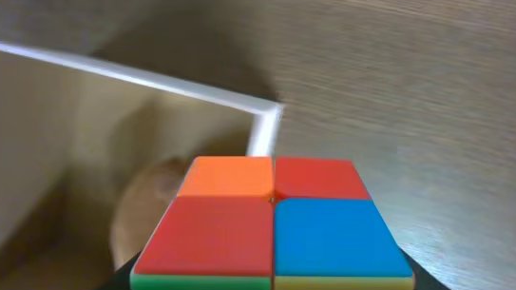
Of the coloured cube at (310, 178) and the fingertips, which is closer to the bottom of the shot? the fingertips
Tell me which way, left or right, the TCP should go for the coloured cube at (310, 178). right
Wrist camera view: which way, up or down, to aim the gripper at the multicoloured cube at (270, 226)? up
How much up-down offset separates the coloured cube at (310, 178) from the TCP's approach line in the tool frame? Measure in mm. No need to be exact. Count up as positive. 21
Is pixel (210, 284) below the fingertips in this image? yes
